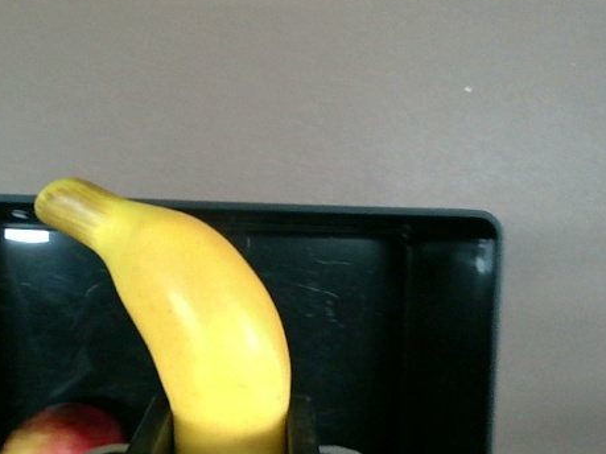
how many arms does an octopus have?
An octopus has eight arms.

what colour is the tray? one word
Black

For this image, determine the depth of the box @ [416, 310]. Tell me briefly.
The depth is 35.5 centimetres.

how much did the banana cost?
can't tell from a photo

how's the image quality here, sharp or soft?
a bit soft and grainy

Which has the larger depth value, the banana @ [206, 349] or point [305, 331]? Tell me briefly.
Point [305, 331] is further.

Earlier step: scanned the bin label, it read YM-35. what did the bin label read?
YM-35

